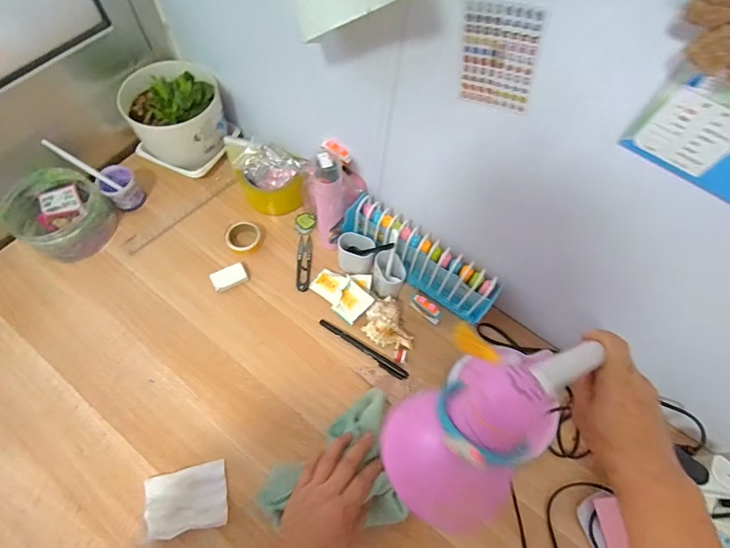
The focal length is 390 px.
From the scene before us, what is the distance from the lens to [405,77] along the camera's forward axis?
0.390 m

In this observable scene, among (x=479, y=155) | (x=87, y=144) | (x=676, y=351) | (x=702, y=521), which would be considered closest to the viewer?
(x=702, y=521)

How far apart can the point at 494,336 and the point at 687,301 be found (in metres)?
0.232

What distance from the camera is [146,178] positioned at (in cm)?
63.3

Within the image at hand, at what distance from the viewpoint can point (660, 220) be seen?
1.488ft

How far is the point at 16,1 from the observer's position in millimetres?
661

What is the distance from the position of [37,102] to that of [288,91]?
0.333m

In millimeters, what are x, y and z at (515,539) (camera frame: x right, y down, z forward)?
(173, 304, 450)

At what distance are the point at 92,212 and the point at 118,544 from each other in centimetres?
42.1

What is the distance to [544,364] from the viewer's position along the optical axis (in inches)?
12.88

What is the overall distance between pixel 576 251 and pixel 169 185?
61.8 cm

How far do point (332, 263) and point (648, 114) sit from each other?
0.417 m

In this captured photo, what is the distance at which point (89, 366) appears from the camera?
0.517 metres

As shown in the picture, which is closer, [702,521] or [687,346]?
[702,521]

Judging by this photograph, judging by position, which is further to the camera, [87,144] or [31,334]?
[87,144]

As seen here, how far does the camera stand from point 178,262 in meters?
0.582

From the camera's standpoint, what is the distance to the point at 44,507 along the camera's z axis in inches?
17.62

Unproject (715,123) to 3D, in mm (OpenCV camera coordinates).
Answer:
(226, -96, 252)

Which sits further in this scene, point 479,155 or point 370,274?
point 370,274

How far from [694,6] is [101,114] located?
2.369 ft

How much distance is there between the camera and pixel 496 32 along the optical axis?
0.983 feet

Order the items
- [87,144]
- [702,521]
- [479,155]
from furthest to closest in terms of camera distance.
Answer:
[87,144], [479,155], [702,521]

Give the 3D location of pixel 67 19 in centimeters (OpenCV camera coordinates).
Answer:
(-55.8, -47.6, 73.5)
